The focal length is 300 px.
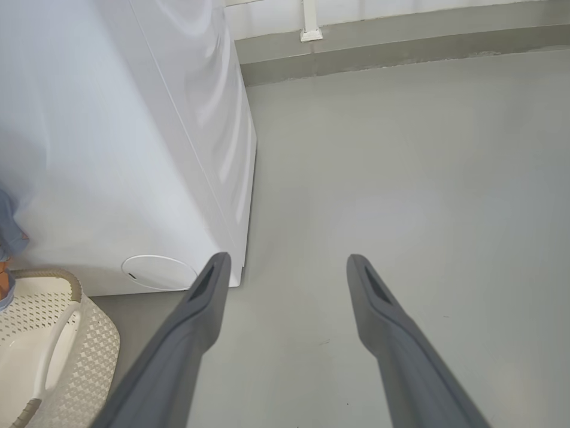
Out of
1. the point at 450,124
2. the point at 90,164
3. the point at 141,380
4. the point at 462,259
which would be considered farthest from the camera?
the point at 450,124

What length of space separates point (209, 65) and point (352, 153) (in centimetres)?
36.9

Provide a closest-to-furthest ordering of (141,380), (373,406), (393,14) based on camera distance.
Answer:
(141,380)
(373,406)
(393,14)

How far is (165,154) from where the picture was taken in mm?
267

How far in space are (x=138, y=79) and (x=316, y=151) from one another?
19.46 inches

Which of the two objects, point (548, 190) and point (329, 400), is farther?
point (548, 190)

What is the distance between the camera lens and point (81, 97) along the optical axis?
0.222 metres

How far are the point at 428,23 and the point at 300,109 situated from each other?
1.606 ft

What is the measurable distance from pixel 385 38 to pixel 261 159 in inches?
21.01

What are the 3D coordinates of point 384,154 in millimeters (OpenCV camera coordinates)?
(215, -128, 634)

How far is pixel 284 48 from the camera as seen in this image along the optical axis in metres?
0.890

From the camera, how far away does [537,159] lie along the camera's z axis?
557 mm

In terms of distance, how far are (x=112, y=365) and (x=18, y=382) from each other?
0.183 m

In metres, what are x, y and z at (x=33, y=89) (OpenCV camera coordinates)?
(-0.198, -0.098, 0.219)

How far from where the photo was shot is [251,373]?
39.5 cm

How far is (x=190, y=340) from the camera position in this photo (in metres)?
0.070

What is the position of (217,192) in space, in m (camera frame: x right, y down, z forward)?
(-0.091, -0.029, 0.390)

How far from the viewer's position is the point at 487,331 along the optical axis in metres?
0.380

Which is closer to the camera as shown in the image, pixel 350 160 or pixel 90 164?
pixel 90 164

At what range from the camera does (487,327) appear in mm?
383

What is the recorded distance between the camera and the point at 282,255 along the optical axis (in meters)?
0.511

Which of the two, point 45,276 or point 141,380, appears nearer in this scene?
point 141,380

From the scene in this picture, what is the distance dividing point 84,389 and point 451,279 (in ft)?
1.695
